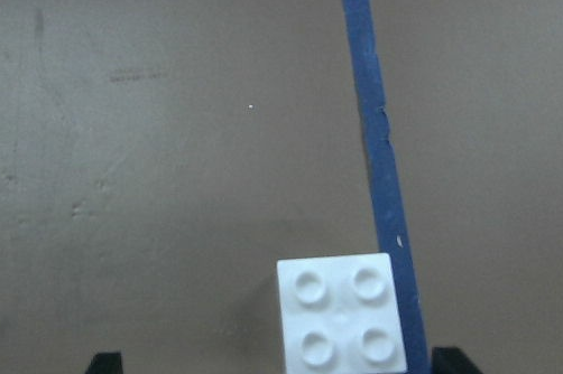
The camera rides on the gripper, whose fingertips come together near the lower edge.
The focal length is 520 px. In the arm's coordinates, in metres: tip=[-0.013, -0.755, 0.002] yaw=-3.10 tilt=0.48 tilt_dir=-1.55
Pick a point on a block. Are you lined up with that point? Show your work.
Block: at (339, 305)
Spot straight below the gripper: (273, 364)
Offset right in the picture ~ 0.017 m
Offset up in the picture ~ 0.014 m
Picture right, in the arm's axes = (cos(yaw), sin(yaw)) = (cos(-3.10), sin(-3.10)) = (-0.999, -0.042)
Picture up, in the arm's axes = (-sin(yaw), cos(yaw)) = (0.042, -0.999)
Move = offset right * picture right + offset up * picture up = 0.017 * (-0.999, -0.042) + 0.014 * (0.042, -0.999) = (-0.016, -0.015) m
Goal = tip + move = (-0.013, -0.755) + (-0.016, -0.015) = (-0.029, -0.770) m
Length of the move = sqrt((-0.016)**2 + (-0.015)**2) = 0.022 m
Lined up (within 0.02 m)? 0.022 >= 0.02, so no
